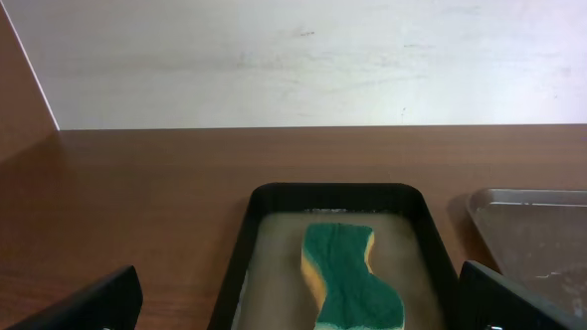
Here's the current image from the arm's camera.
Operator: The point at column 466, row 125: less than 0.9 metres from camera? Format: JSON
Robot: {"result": true}
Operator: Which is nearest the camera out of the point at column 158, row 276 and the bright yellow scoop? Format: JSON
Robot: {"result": null}
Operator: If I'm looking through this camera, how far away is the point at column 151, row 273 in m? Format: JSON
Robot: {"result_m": 0.322}
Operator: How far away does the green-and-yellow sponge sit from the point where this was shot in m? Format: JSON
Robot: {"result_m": 0.257}
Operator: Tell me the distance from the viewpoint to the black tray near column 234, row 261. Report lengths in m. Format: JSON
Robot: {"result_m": 0.292}
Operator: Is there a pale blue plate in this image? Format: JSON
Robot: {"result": false}
